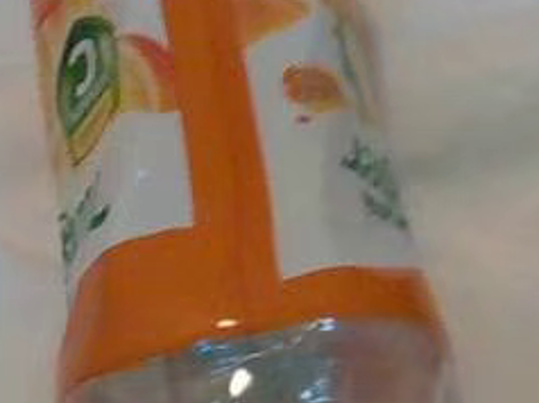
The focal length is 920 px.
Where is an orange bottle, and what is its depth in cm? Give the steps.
Location: (234, 356)
Opposite edges: (64, 340), (442, 323)
Span in the image = sqrt((442 - 64)^2 + (340 - 323)^2) = 378 px
Physical span ≈ 5.0 cm
Depth = focal length * physical span / span in the image = 920 * 5.0 / 378 = 12.2 cm
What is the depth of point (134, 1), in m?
0.131
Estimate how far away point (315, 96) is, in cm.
12.3
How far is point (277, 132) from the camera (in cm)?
12.0
